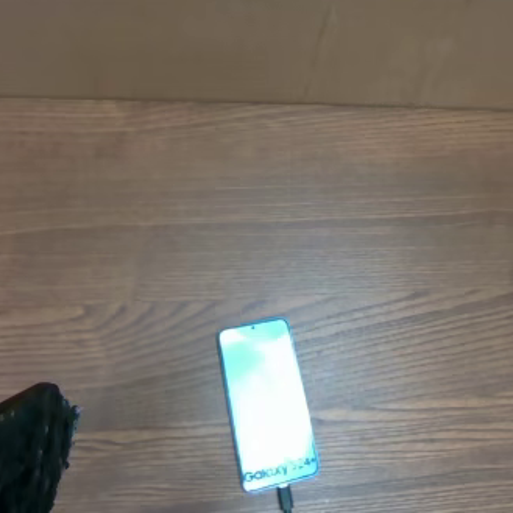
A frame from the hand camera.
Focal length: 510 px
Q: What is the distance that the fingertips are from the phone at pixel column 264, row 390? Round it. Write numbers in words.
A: forty-four centimetres
